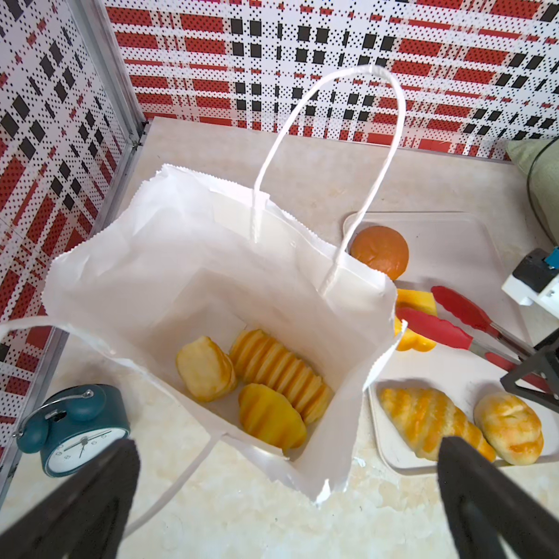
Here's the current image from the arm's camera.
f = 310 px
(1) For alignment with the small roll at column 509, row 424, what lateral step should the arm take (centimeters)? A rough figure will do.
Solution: Right by 28 centimeters
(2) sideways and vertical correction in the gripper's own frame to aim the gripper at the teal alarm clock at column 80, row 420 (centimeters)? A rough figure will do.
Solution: Left by 21 centimeters, then down by 18 centimeters
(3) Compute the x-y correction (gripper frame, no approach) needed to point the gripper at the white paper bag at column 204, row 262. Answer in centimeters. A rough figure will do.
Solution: Left by 9 centimeters, then down by 6 centimeters
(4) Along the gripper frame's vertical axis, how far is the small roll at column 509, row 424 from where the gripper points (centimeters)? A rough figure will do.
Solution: Down by 24 centimeters
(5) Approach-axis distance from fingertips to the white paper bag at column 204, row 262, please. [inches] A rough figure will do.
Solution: 10 inches
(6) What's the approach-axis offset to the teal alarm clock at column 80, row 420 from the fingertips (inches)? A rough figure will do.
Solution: 6 inches
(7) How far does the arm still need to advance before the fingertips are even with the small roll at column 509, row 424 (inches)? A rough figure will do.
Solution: 8 inches
